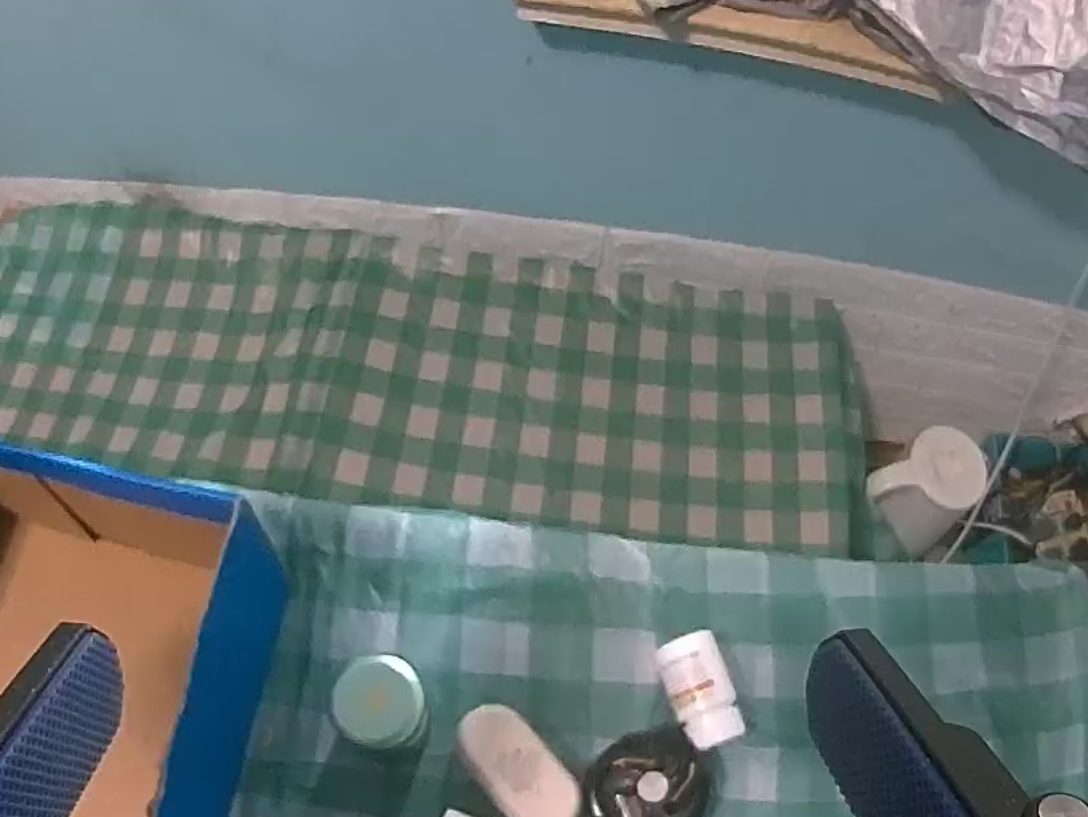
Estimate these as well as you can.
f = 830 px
Spin the picture a full turn in its own plane. Which side of the white kettle is the white pill bottle at column 699, row 685 on then, right or left? -> Left
Suppose the camera were aimed squarely at the teal jar. Which way, right or left, should it pan to center the white kettle? -> Right
To switch this shot from landscape to portrait, suppose you rotate it a quarter turn to the right, clockwise. Would the white pill bottle at column 699, row 685 then sit below or above the teal jar? -> Below
Starting at the camera, which would the arm touch after the longer straight move, the white kettle or the white pill bottle at column 699, row 685? -> The white kettle
If your eyes travel down the frame, which of the white kettle or the white pill bottle at column 699, row 685 is the final one they meet? -> The white pill bottle
